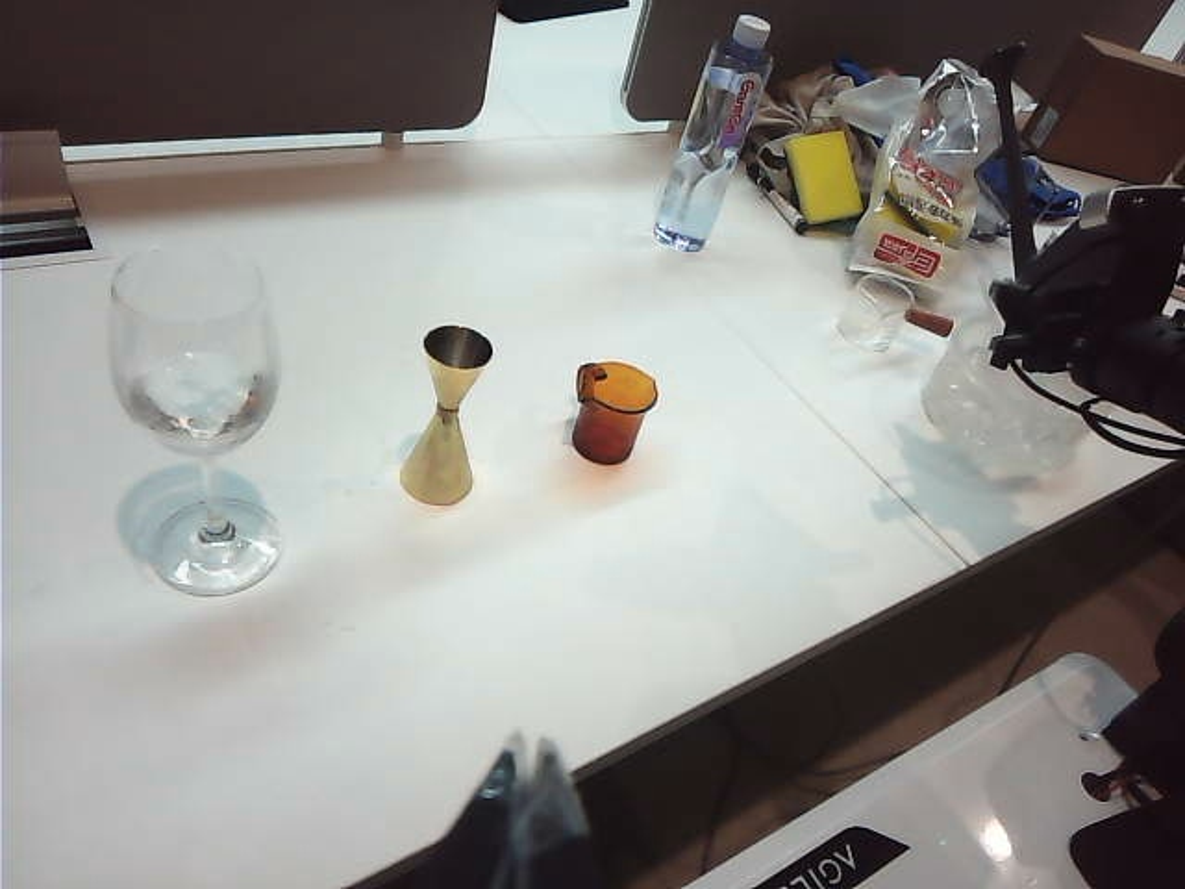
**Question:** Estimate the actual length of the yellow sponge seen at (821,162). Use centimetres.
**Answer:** Looks like 10.2 cm.

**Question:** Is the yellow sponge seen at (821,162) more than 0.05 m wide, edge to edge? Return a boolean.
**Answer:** True

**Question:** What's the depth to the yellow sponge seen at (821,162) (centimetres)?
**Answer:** Roughly 101.7 cm.

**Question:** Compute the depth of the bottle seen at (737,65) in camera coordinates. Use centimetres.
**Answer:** Looks like 80.1 cm.

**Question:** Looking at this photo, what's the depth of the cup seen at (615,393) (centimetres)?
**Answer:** The camera is 65.7 cm from the cup seen at (615,393).

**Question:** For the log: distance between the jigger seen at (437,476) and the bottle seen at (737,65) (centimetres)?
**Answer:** approx 49.9 cm

